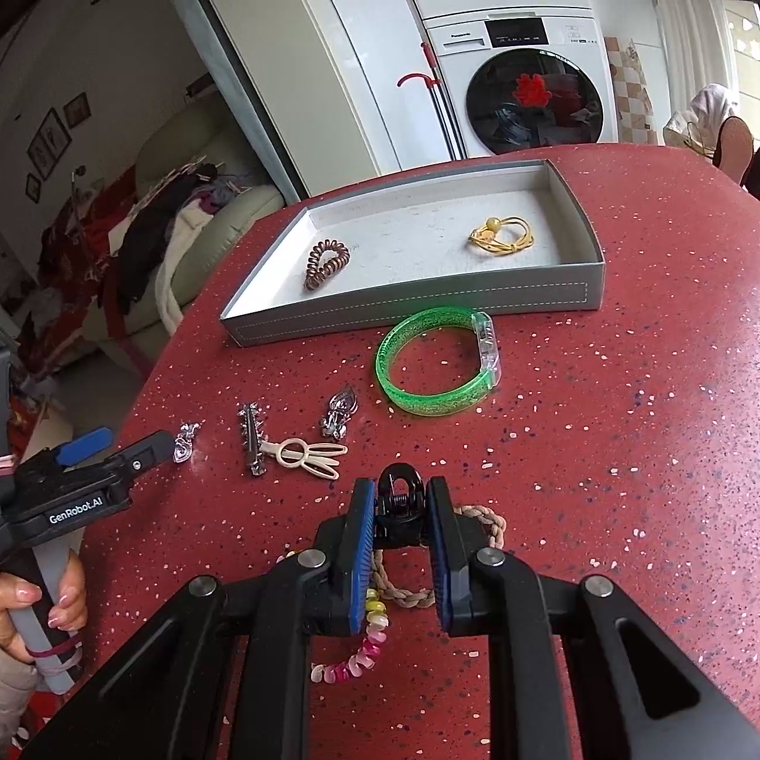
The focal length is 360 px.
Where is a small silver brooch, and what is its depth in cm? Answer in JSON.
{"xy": [339, 411], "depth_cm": 20.8}
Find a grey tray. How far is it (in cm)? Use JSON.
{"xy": [407, 307], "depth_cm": 22.8}
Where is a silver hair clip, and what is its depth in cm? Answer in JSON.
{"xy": [253, 438], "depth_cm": 21.7}
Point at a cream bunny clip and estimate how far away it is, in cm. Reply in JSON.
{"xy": [307, 456], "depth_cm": 19.8}
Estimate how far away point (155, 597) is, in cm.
17.4
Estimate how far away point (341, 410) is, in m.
0.208
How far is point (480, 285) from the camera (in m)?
0.203
